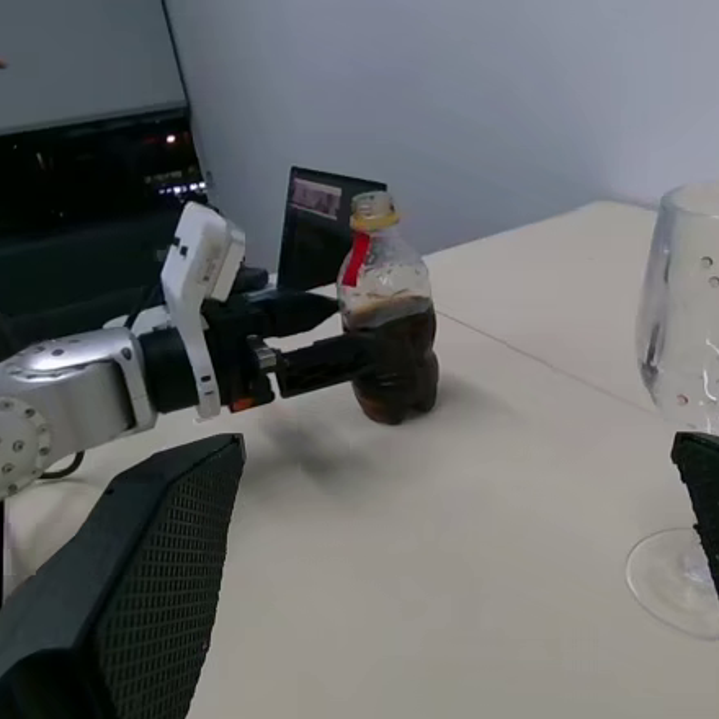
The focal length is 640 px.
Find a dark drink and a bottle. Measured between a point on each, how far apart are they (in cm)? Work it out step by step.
Dark drink: at (399, 388), depth ≈ 43.2 cm
Bottle: at (386, 278), depth ≈ 39.6 cm
Difference in the image plane ≈ 6.8 cm
Depth difference = 43.2 - 39.6 = 3.6 cm
Straight-line distance = √(difference in the image plane² + depth difference²) = √(6.8² + 3.6²) = 7.7 cm
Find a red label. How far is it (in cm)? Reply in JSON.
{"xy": [360, 249], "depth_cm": 39.9}
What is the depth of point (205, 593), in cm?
8.3
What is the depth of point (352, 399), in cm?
48.6
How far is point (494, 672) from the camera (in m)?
0.269
